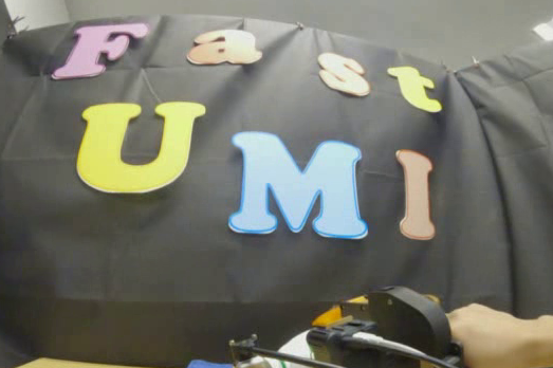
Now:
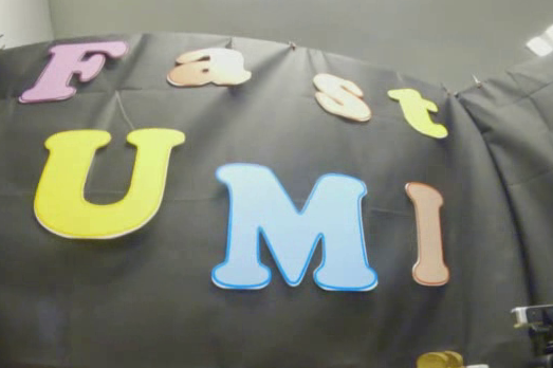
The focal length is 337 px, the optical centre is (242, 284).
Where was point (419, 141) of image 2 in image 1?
[413, 114]
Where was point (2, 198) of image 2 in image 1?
[46, 161]
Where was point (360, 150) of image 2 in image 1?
[357, 121]
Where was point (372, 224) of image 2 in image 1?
[365, 184]
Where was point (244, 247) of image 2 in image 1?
[255, 200]
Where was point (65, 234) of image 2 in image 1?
[105, 189]
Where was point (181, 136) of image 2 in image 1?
[202, 109]
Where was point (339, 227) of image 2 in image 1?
[336, 186]
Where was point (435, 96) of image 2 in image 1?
[433, 74]
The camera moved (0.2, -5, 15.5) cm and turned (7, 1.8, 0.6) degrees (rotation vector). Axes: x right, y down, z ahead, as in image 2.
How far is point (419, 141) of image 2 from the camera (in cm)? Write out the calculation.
Match in image 1: (413, 114)
Lens distortion: too large to triangulate
Depth ≈ 93.9 cm
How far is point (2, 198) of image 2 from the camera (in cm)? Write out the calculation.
Match in image 1: (46, 161)
Lens distortion: too large to triangulate
Depth ≈ 62.9 cm
